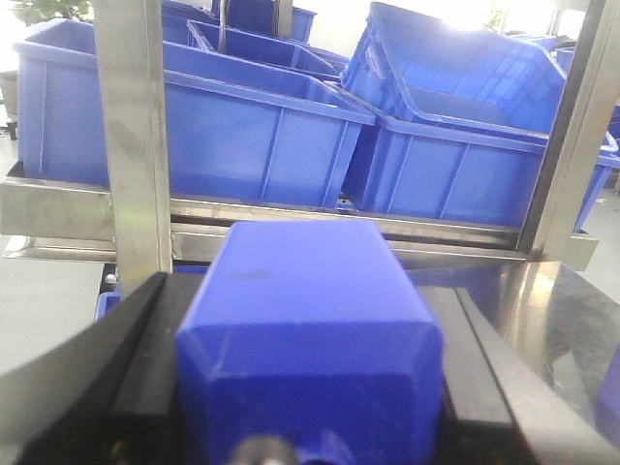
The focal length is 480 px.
The depth of the spot at pixel (x=219, y=288) is 86 mm.
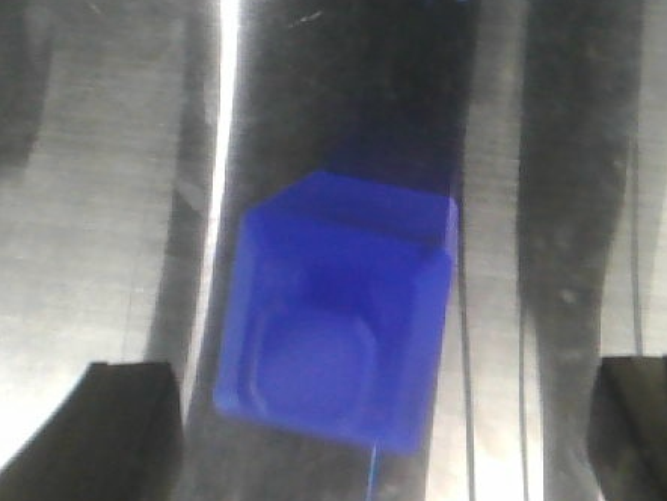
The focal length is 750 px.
The depth of the spot at pixel (x=614, y=115) is 205 mm.
